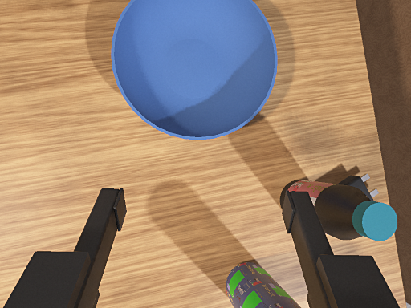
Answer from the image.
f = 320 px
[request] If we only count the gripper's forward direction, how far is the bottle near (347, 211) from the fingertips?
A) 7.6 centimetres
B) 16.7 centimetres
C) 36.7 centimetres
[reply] A
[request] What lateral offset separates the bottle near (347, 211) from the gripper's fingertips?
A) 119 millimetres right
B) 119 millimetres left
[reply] A
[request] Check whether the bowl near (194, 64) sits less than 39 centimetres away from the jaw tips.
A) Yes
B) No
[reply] A
